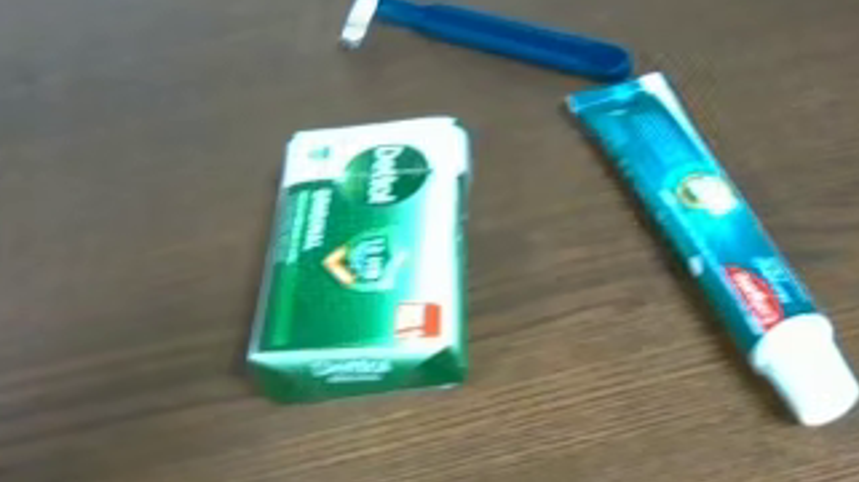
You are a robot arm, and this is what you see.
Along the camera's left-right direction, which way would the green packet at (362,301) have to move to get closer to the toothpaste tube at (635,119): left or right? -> right
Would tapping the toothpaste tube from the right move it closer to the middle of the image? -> yes
